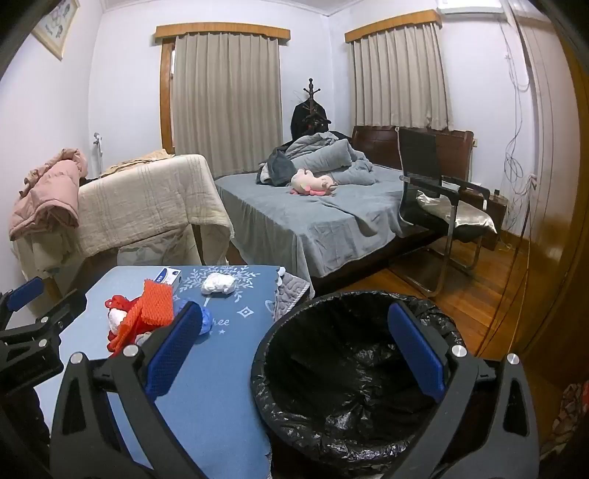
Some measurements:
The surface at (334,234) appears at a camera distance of 108 cm.
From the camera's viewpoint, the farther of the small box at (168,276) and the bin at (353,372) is the small box.
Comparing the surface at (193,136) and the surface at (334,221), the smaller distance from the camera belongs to the surface at (334,221).
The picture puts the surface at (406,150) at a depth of 112 cm.
